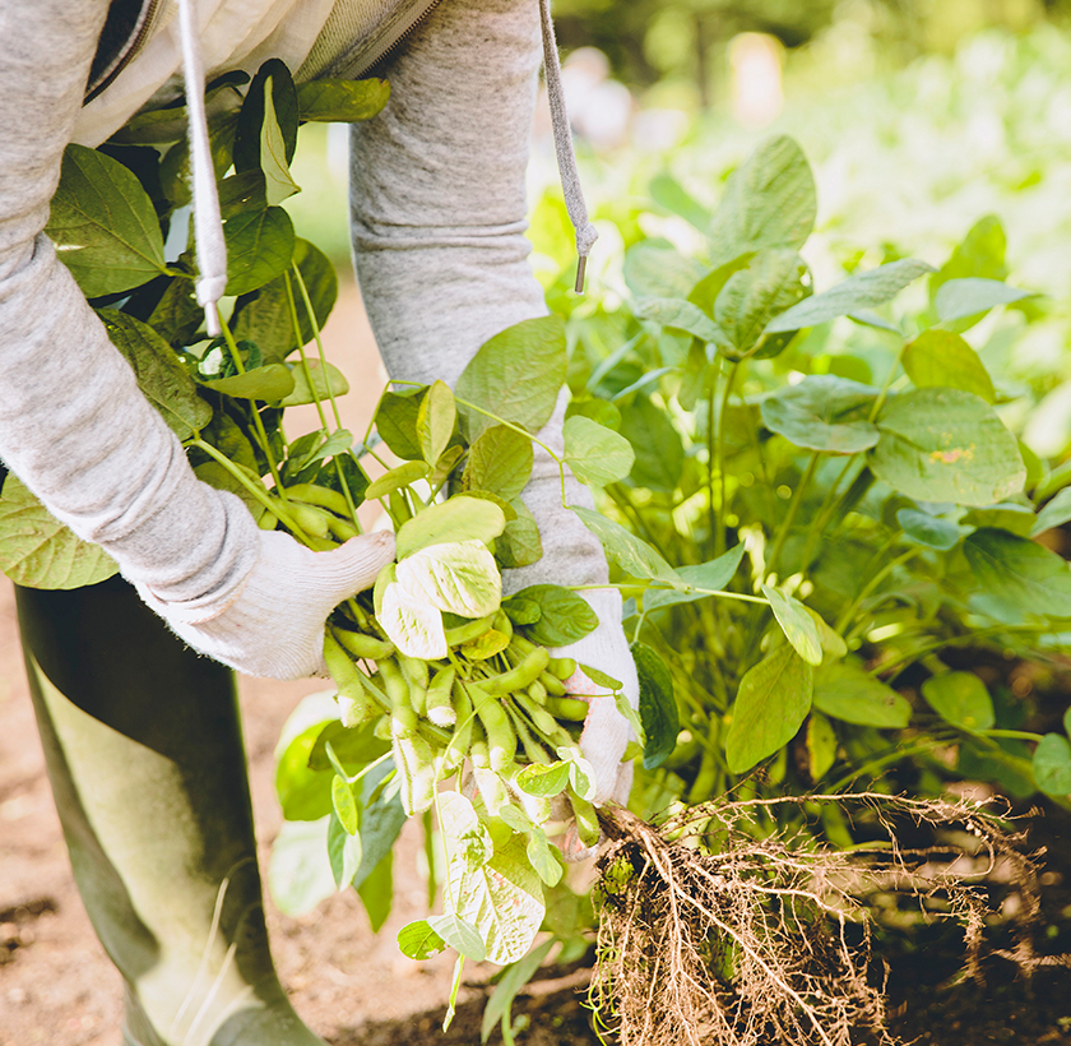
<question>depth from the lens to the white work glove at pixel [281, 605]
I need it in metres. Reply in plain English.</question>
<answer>It's about 0.771 m away.</answer>
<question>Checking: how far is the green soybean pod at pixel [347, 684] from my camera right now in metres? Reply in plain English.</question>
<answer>Around 0.800 m.</answer>
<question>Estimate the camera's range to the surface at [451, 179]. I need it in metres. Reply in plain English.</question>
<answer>Around 0.862 m.</answer>
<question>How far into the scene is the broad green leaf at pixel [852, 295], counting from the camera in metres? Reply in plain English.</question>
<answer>It's about 0.897 m away.</answer>
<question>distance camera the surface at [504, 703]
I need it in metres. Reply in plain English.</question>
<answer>I'd estimate 0.814 m.</answer>
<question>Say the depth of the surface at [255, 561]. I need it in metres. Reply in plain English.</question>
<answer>0.760 m.</answer>
